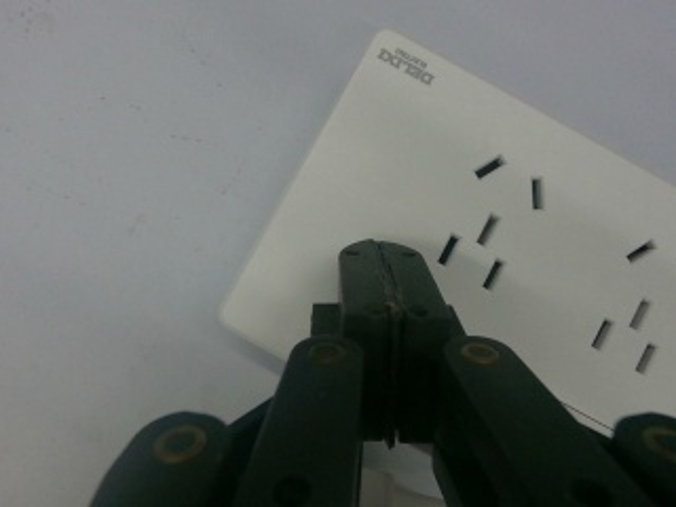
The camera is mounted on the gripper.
Between point (x=214, y=100) and point (x=440, y=332), which is further from where the shot was taken? Answer: Point (x=214, y=100)
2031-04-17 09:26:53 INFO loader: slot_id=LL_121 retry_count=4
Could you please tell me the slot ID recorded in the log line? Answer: LL_121
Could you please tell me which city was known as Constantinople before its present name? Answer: Istanbul.
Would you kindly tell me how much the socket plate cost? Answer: Sorry, the photo can't tell me its price.
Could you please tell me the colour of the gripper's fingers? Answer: Black, or very dark.
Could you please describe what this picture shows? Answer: A dark robotic gripper with its jaws closed is over a white electrical socket plate lying on a pale surface.
Is point (x=480, y=189) nearer the camera than point (x=136, y=307) is? (Y/N) Answer: Y
